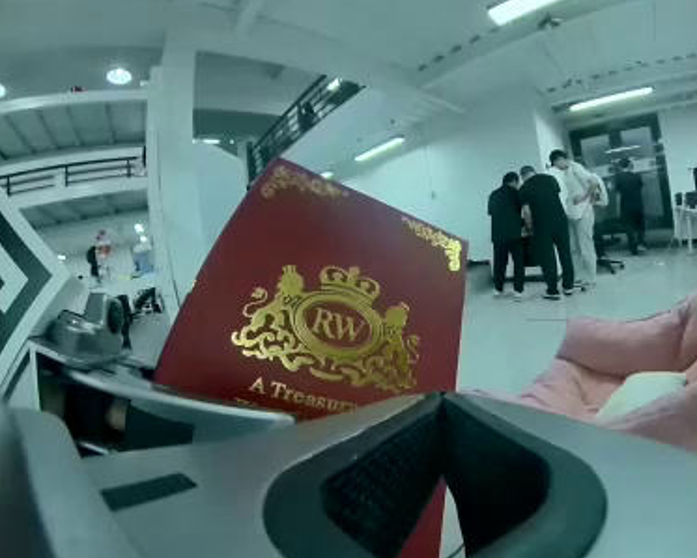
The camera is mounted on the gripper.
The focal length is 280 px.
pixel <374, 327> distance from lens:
0.2 m
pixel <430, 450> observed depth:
0.1 m
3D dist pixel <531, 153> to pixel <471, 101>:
1.2 m
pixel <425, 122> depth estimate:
4.0 m
